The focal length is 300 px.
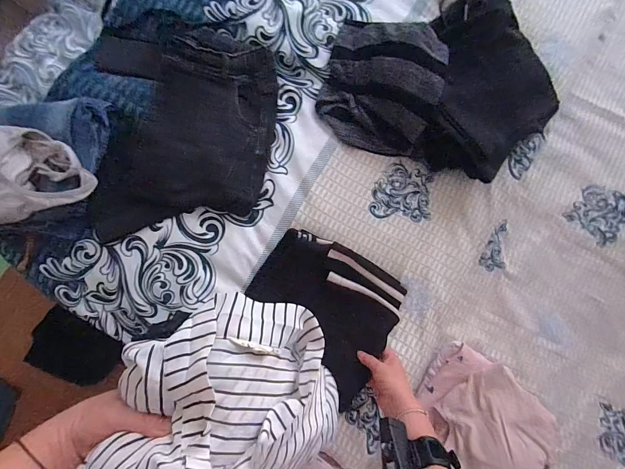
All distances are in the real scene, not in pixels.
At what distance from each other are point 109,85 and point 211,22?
23.2cm

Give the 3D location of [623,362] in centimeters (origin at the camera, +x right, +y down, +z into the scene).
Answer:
(70.1, 28.8, 68.1)

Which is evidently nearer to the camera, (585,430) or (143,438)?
(143,438)

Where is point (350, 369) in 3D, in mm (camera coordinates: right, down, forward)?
(74, 260, 582)

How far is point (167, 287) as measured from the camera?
1.823ft

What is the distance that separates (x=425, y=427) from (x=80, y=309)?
64.3 cm

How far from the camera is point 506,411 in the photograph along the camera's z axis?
55.4 centimetres

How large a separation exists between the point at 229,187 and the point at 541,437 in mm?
721

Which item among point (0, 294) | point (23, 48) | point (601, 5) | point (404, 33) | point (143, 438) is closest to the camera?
point (143, 438)

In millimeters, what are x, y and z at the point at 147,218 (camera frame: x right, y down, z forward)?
(-307, -29, 563)

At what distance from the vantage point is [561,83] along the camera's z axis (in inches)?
26.03

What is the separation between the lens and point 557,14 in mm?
652

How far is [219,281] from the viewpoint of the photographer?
56.8 centimetres

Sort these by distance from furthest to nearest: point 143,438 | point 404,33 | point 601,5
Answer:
point 601,5 → point 404,33 → point 143,438

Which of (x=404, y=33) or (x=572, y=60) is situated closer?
(x=404, y=33)

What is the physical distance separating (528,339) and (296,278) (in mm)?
535

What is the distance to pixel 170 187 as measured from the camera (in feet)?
1.842

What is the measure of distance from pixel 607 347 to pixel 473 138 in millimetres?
582

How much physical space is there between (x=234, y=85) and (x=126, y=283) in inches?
16.97

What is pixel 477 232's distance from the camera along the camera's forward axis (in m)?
0.616

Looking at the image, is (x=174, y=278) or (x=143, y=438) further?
(x=174, y=278)

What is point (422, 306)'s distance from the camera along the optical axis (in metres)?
0.603

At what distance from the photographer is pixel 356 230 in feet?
1.992
